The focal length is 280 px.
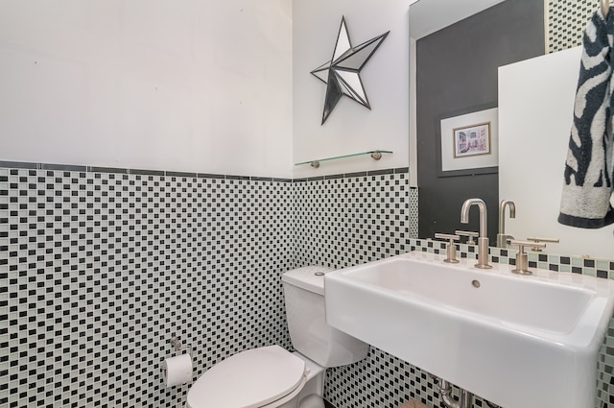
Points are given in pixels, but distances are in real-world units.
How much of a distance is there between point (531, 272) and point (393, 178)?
60 cm

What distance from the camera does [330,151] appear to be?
1.59 m

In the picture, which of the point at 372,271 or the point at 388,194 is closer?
the point at 372,271

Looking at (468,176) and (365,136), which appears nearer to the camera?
(468,176)

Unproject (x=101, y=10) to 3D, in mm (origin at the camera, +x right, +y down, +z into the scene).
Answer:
(-869, -818, 1182)

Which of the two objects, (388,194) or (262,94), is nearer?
(388,194)

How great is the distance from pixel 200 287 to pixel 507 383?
127 centimetres

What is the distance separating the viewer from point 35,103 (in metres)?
1.06

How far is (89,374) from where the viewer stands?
3.72 ft

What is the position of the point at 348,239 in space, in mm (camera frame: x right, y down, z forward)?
(217, 185, 1457)

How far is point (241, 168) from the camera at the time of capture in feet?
5.16

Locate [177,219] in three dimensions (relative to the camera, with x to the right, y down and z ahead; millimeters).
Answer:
(-624, 74, 1344)

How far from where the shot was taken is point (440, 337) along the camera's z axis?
630 mm

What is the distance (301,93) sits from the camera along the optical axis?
1757 millimetres

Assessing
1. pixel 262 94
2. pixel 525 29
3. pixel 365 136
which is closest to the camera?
pixel 525 29

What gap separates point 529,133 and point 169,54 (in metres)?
1.55

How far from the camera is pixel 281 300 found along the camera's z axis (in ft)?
5.56

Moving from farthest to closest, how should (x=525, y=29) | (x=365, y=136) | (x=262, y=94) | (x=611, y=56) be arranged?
1. (x=262, y=94)
2. (x=365, y=136)
3. (x=525, y=29)
4. (x=611, y=56)

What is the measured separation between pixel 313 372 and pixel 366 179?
96 centimetres

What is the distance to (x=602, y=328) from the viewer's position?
0.53m

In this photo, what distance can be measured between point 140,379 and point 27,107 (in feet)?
3.93

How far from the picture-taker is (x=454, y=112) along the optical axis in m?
1.13

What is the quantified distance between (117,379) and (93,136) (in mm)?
1031
